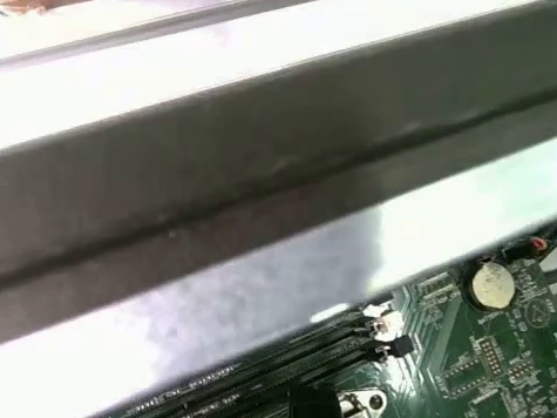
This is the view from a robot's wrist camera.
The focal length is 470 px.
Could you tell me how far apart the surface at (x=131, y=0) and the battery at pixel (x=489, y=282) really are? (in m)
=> 0.204 meters
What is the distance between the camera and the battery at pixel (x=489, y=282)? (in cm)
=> 19.3 centimeters
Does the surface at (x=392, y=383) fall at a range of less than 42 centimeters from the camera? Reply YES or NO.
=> YES
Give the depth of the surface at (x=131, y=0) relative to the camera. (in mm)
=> 219 millimeters
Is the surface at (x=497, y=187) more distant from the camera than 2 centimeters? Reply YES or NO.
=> YES
